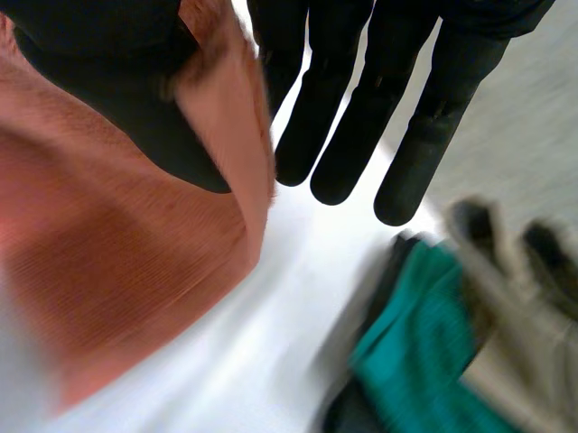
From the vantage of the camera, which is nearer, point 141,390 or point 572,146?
point 141,390

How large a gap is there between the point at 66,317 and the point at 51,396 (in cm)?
3.9

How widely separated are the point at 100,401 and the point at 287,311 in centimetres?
15.2

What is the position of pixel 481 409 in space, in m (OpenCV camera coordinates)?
(0.110, 0.110, 0.197)

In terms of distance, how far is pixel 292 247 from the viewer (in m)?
0.34

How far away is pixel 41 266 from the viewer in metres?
0.19

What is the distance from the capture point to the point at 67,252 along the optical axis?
0.663 feet

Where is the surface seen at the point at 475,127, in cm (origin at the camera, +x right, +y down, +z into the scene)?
(30.2, -13.7, 56.2)

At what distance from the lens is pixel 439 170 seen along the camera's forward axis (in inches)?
24.21

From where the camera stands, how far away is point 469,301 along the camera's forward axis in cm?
23.1

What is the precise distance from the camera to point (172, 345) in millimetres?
225

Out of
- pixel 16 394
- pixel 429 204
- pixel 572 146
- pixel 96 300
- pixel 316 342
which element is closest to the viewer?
pixel 16 394

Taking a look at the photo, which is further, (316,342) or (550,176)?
(550,176)

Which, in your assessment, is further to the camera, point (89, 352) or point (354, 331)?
point (354, 331)

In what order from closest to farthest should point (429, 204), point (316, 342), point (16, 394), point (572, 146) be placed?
point (16, 394) < point (316, 342) < point (572, 146) < point (429, 204)

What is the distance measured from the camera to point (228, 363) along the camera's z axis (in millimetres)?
243

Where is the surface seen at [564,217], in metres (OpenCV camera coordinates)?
(0.439, 0.007, 0.556)

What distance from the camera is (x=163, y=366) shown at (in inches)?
8.46

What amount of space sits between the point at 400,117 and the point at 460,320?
469 millimetres

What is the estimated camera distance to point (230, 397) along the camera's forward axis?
0.23 metres

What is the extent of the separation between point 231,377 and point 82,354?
95 mm

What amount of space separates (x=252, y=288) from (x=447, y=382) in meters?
0.15

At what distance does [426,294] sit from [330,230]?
0.534 ft
